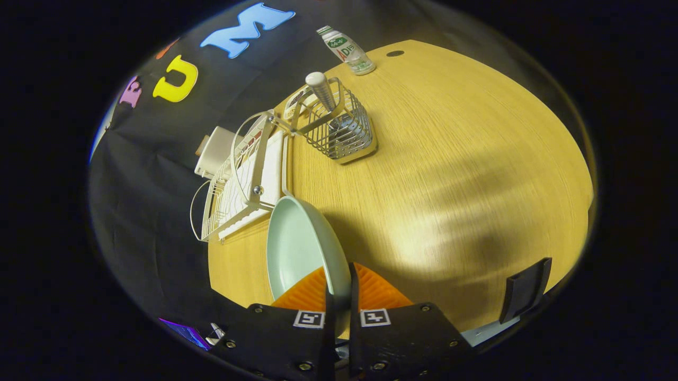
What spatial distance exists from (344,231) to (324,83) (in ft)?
0.589

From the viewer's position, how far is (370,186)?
209mm

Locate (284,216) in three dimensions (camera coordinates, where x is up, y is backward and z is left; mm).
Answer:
(-29, -225, 81)

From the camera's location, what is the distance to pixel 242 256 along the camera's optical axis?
350 mm

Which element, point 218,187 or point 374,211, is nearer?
point 374,211

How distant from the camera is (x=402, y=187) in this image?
7.20 inches

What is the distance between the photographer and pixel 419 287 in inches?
5.17

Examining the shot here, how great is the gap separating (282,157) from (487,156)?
0.357 m

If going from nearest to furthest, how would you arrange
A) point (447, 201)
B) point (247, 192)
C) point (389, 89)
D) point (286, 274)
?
point (447, 201), point (286, 274), point (389, 89), point (247, 192)

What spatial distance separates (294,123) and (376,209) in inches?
6.08

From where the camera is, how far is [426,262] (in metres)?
0.138

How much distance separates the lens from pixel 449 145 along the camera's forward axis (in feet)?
0.536

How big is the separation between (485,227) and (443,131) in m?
0.137

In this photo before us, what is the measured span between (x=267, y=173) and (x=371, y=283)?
34.9cm

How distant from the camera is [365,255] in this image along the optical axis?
7.00 inches

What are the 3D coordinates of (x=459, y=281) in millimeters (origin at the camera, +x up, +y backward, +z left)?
(-86, -112, -103)

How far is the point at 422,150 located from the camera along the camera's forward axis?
0.183 meters

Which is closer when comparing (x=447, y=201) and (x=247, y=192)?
(x=447, y=201)

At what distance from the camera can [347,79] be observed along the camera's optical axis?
0.361 m

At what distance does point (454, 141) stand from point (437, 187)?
71 mm

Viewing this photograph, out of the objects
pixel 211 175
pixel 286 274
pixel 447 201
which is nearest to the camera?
pixel 447 201

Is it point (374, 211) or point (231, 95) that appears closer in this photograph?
point (374, 211)

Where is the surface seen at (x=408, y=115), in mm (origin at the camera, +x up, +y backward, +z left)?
(136, -212, -93)
